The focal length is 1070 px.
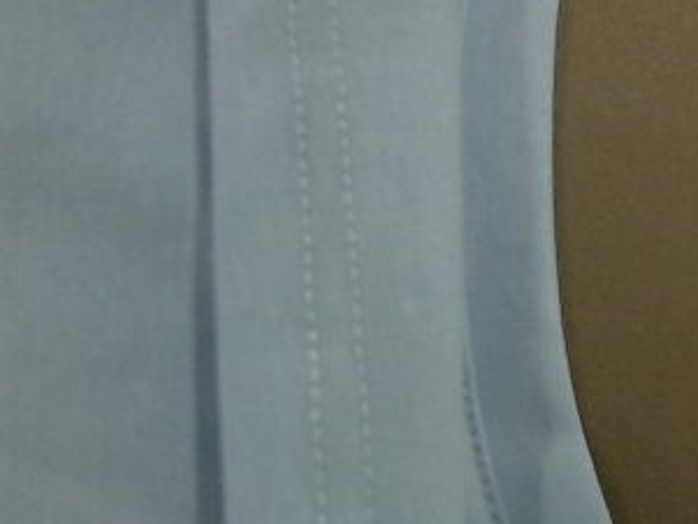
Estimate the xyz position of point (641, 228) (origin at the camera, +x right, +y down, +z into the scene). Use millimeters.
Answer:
(45, -5, 163)

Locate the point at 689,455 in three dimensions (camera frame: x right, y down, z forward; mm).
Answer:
(51, 29, 158)

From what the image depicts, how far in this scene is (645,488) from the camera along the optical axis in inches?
6.22

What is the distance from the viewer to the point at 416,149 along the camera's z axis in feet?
0.540

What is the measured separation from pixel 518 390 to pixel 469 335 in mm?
11

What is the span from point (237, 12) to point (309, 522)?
3.07 inches

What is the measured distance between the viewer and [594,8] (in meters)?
0.168

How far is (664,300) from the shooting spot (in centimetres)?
16.1

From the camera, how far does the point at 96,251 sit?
6.55 inches

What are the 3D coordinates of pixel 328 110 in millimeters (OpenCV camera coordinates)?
(-3, -23, 165)

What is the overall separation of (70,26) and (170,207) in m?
0.033

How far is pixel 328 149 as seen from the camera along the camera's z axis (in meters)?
0.164

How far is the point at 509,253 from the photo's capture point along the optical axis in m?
0.163

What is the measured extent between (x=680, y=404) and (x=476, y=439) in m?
0.032

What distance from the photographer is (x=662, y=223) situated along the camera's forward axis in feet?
0.535

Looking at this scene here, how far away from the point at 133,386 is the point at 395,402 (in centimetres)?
3.8

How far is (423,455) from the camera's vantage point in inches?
6.25
